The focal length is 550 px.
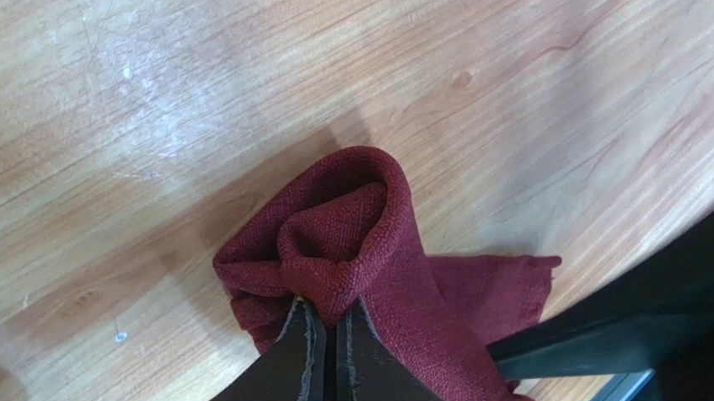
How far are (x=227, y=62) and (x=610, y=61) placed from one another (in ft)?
0.578

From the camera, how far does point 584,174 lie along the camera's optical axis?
0.259 meters

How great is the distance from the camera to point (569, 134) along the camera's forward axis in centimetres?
24.0

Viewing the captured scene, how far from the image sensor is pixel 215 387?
165 millimetres

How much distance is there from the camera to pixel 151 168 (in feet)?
0.434

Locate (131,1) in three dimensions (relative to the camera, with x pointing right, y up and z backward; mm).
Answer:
(-49, 43, -119)

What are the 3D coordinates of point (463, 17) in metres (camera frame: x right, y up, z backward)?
(0.034, 0.058, -0.180)

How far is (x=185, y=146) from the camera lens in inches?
5.34

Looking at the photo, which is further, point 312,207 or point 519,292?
point 519,292

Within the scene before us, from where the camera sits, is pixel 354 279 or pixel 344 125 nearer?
pixel 354 279

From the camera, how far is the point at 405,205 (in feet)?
0.488

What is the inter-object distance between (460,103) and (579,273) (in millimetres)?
145

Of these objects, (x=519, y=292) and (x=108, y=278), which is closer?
(x=108, y=278)

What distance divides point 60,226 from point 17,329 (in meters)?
0.027

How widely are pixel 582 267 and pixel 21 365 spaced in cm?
25.7

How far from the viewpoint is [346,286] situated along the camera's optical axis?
0.411ft

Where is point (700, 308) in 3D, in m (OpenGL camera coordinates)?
(0.105, -0.033, -0.169)

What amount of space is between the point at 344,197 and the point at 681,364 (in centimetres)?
13.8

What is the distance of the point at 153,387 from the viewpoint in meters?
0.151

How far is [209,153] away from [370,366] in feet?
0.246

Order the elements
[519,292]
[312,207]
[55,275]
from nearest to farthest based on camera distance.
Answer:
1. [55,275]
2. [312,207]
3. [519,292]

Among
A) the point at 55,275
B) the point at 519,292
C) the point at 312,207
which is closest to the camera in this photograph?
the point at 55,275

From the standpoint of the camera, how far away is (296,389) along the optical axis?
0.081 metres
